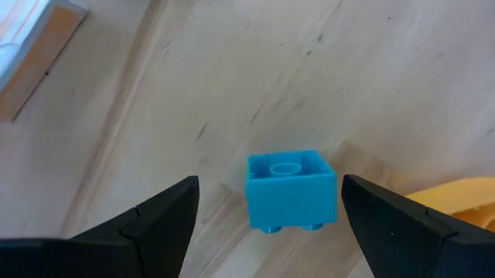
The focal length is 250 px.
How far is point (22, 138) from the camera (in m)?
0.117
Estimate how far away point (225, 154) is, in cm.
11.8
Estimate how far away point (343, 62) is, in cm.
10.8
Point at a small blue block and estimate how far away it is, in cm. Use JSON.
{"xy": [291, 189], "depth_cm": 8.7}
